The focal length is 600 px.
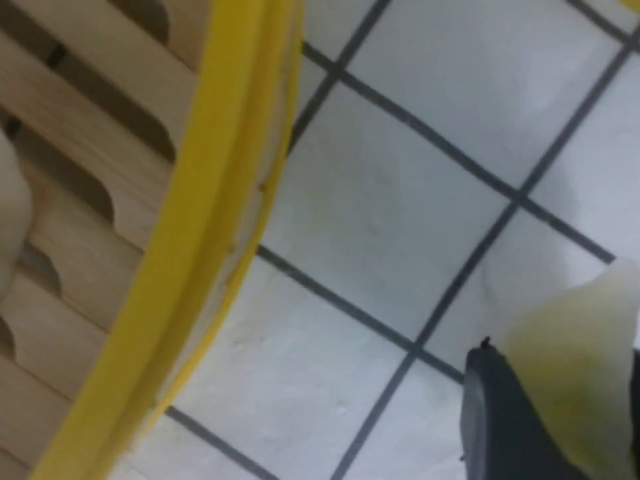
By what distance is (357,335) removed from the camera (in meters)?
0.144

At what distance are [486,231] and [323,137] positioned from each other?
4.5 centimetres

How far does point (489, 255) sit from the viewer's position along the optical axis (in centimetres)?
14.5

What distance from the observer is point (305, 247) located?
0.142 metres

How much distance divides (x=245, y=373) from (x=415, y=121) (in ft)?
0.236

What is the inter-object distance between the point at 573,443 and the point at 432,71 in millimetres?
85

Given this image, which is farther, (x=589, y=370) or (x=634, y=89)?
(x=634, y=89)

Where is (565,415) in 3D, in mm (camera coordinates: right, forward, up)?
(47, 115, -34)

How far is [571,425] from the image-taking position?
4.47 inches

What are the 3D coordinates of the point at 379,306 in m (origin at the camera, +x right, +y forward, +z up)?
(0.014, 0.144, -0.016)

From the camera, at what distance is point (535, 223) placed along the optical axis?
14.5 centimetres

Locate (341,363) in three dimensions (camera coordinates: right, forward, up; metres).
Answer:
(0.005, 0.144, -0.030)

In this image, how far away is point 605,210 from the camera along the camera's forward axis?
146mm

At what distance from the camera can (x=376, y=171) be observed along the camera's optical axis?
0.142 metres

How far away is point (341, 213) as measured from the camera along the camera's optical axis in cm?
14.2

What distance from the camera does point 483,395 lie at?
94mm

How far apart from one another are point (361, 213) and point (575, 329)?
0.177 feet

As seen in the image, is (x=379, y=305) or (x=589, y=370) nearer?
(x=589, y=370)

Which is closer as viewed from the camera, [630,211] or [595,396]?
[595,396]

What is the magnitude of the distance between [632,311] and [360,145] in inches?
2.86
